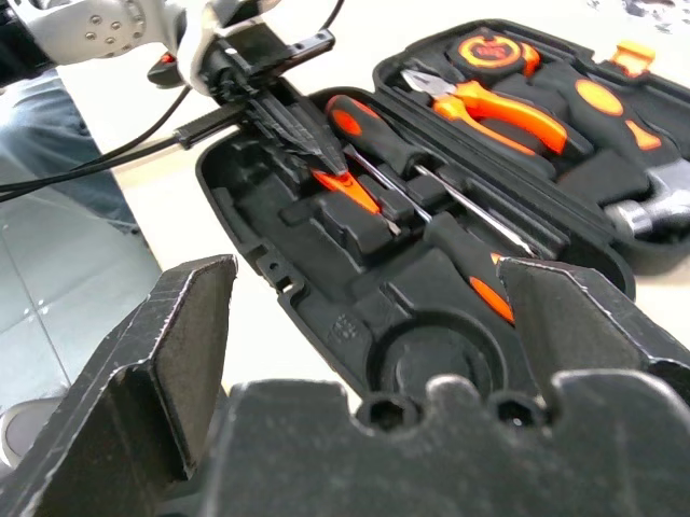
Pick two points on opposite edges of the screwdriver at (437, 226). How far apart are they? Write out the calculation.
Real size ≈ 1.9 cm
Opposite edges: (424, 240), (450, 215)
Apparent size = √((450 - 424)² + (240 - 215)²) = 36 px
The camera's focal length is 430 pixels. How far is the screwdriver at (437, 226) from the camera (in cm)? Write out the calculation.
Depth = focal length × real size / apparent size = 430 × 1.9 / 36 = 22.7 cm
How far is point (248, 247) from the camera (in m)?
0.230
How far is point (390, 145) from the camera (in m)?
0.274
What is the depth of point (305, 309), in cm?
20.9
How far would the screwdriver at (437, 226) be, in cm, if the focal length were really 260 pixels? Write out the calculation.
Depth = focal length × real size / apparent size = 260 × 1.9 / 36 = 13.7 cm
